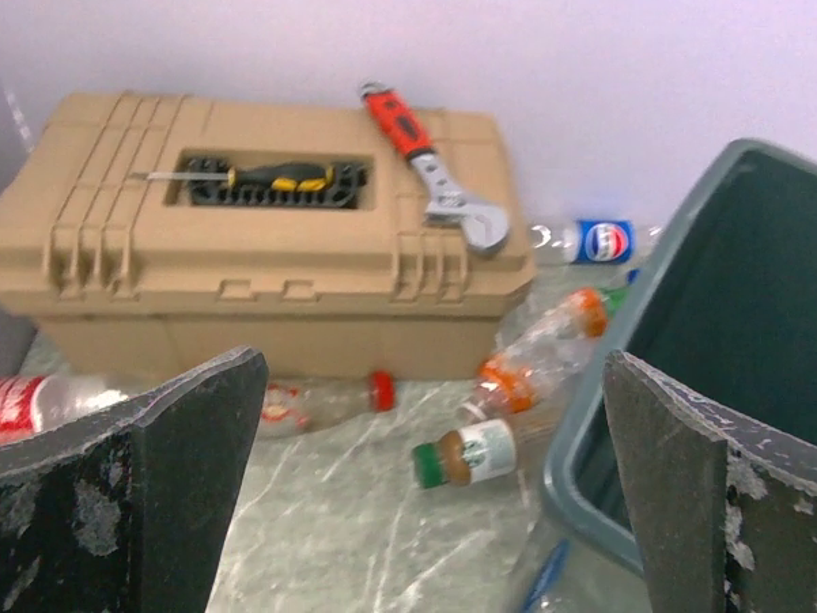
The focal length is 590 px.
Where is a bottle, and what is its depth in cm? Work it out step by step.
Pixel: (307, 405)
Endpoints: (322, 380), (328, 427)
Span in the image = sqrt((328 - 322)**2 + (427 - 380)**2) = 47 px
True span ~ 4.8 cm
Distance = focal length * true span / span in the image = 590 * 4.8 / 47 = 60.3 cm
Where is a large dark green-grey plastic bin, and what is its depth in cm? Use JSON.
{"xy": [816, 292], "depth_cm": 42.4}
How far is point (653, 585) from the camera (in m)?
0.111
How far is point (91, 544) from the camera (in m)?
0.080
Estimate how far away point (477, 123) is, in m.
0.599
